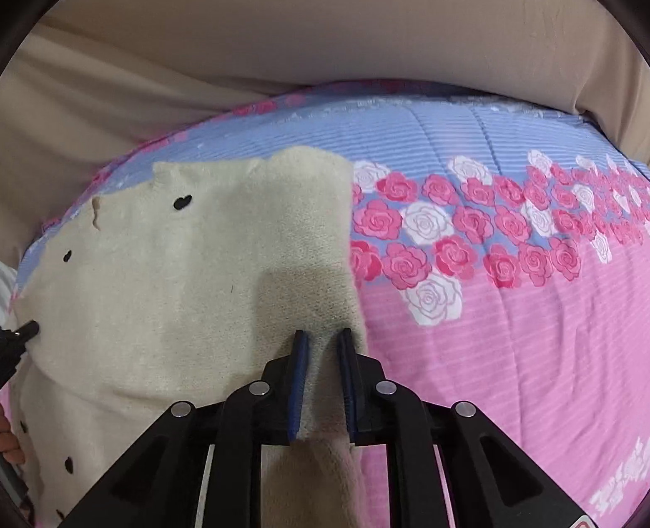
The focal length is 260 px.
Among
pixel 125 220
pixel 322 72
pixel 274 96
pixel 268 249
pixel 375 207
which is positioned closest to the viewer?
pixel 268 249

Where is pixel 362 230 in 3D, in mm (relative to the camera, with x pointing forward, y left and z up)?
(167, -24, 22)

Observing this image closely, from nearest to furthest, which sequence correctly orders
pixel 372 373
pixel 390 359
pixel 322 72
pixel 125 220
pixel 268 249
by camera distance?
pixel 372 373
pixel 390 359
pixel 268 249
pixel 125 220
pixel 322 72

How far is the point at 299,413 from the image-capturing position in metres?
0.072

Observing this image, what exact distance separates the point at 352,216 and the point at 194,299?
0.385 feet

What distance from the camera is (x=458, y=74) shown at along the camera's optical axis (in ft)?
0.720

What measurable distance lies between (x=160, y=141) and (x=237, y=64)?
0.207m

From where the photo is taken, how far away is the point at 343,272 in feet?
0.436

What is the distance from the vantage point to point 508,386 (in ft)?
0.334

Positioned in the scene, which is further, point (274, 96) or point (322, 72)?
point (274, 96)

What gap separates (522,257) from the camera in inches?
5.46

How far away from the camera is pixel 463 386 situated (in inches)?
4.27

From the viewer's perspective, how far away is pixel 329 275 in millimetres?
133

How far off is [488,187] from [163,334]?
0.260 m

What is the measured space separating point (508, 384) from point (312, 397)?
10.6 cm

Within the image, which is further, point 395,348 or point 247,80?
point 247,80

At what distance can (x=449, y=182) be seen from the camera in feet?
0.589

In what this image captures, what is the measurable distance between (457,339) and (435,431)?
73 mm

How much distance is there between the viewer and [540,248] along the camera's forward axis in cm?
13.8

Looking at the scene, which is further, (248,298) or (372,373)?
(248,298)

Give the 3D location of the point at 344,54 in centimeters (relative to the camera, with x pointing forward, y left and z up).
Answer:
(22.8, -2.2, 24.6)

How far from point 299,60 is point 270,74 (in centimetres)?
5.1

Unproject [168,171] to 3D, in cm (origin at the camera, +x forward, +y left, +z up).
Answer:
(21.8, 16.1, 9.6)
